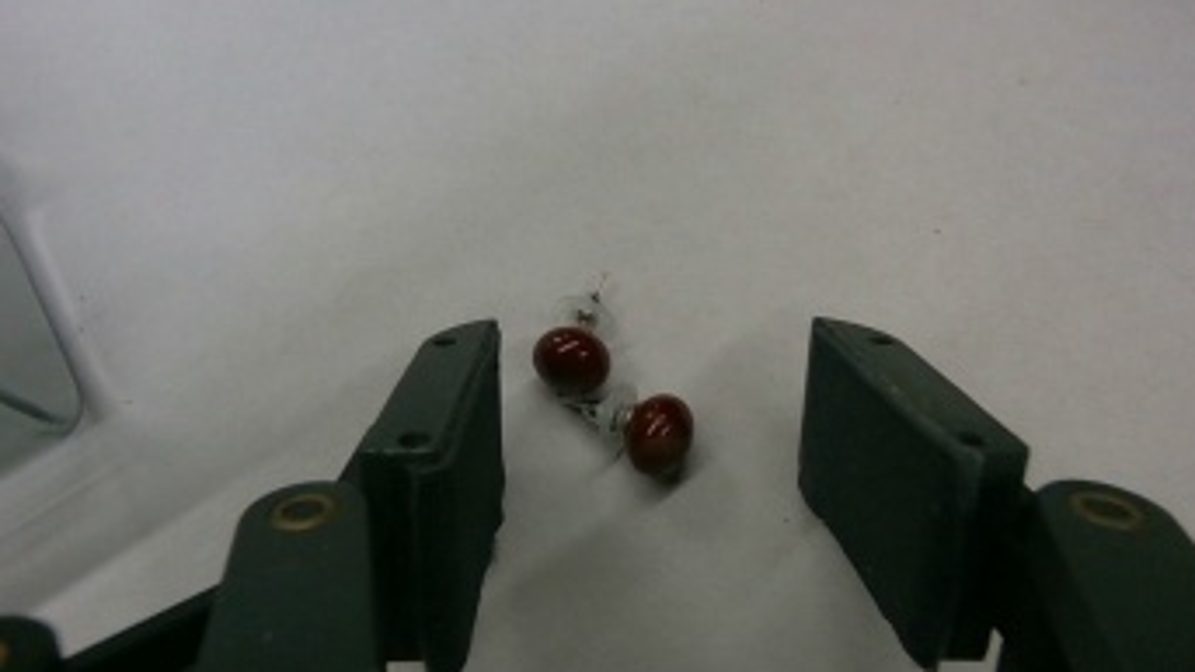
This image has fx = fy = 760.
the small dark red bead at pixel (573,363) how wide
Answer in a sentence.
The real width of the small dark red bead at pixel (573,363) is roughly 11 millimetres.
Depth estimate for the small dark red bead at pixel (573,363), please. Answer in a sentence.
The camera is separated from the small dark red bead at pixel (573,363) by 113 millimetres.
